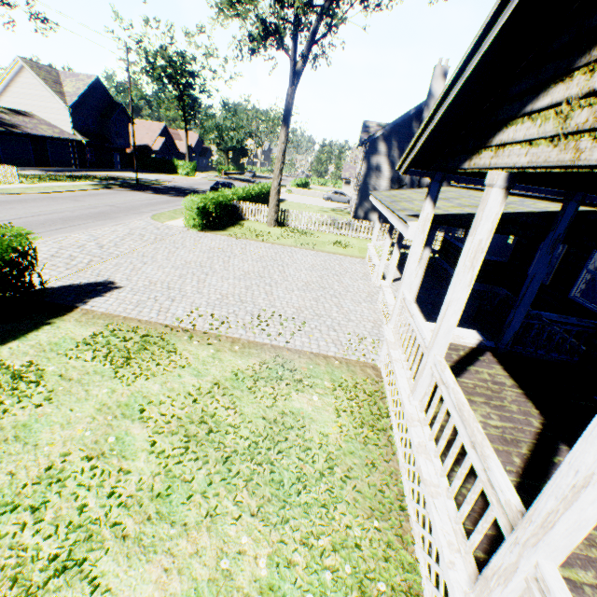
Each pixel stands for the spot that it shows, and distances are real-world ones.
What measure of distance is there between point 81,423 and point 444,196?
12.3 metres

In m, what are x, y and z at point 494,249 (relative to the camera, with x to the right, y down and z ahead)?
(10.12, -2.52, 15.38)

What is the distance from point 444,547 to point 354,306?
7964 millimetres

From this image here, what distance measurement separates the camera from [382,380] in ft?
22.6

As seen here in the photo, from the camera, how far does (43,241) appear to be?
12305mm

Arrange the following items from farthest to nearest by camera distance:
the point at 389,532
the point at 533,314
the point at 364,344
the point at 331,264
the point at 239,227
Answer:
1. the point at 239,227
2. the point at 331,264
3. the point at 364,344
4. the point at 533,314
5. the point at 389,532

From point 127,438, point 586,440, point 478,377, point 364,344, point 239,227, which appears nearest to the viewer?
point 586,440

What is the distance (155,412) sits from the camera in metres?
5.25

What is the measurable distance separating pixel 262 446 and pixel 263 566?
164 cm

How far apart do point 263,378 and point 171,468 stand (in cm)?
249

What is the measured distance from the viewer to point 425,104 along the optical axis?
22750 millimetres

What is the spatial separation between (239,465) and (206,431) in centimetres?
85

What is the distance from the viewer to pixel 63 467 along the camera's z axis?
4.15 meters

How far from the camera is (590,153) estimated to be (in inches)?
83.4

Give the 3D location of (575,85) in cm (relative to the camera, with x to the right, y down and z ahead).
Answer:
(221, -170, 238)

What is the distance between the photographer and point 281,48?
16719 millimetres

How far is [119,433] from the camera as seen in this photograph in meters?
4.79

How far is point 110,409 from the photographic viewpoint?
5.17 metres

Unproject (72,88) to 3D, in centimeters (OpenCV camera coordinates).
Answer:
(-2863, -2662, 3778)

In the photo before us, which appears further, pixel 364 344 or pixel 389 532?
pixel 364 344

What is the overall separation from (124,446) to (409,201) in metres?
10.1

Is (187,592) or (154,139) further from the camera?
(154,139)

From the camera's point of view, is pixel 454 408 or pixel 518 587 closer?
pixel 518 587
